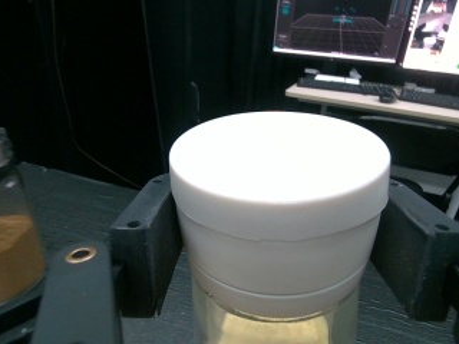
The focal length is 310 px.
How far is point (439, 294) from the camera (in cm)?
7.3
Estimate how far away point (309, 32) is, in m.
1.64
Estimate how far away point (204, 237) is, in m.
0.07
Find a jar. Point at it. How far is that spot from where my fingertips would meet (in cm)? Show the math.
Where the fingertips would meet: pixel (269, 195), depth ≈ 11.2 cm
Jar: pixel (278, 215), depth ≈ 6.3 cm
Ahead = object depth − fingertip depth = 6.3 − 11.2 = -4.9 cm
Right of the fingertips ≈ -0.2 cm
Down from the fingertips ≈ 0.0 cm
Straight-line distance = √(ahead² + right² + down²) = √((-4.9)² + (-0.2)² + 0.0²) = 4.9 cm
